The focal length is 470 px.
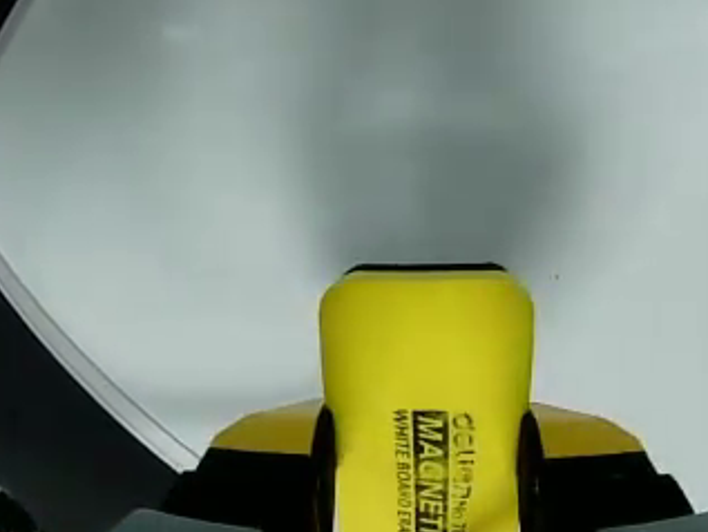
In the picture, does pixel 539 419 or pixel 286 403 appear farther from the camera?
pixel 286 403

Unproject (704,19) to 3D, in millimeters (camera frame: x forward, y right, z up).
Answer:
(137, 146, 102)

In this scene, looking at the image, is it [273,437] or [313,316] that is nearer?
[273,437]

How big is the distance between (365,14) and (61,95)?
15.3 centimetres

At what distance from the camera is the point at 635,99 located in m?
0.149

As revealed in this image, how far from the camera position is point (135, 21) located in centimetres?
17.7

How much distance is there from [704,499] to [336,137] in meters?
0.247

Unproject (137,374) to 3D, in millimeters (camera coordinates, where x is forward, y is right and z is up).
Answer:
(199, -101, -52)

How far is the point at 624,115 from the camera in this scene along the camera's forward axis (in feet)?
0.495

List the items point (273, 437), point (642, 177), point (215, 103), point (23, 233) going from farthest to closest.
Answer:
point (23, 233)
point (215, 103)
point (642, 177)
point (273, 437)

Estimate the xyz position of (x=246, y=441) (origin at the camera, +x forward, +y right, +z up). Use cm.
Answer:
(8.9, -2.2, -3.6)

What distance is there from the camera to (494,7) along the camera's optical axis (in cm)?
15.3

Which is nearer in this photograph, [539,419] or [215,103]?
[539,419]

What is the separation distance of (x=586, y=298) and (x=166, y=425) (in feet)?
0.626

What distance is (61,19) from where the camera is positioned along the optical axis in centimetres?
18.4

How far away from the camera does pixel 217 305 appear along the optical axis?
187 mm

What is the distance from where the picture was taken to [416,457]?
98 mm

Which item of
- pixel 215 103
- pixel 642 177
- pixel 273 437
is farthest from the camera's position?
pixel 215 103

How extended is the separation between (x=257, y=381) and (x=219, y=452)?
0.105m

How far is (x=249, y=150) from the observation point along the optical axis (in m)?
0.176

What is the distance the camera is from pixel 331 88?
0.549ft

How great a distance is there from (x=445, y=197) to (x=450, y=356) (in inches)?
3.36

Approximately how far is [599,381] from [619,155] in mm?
91
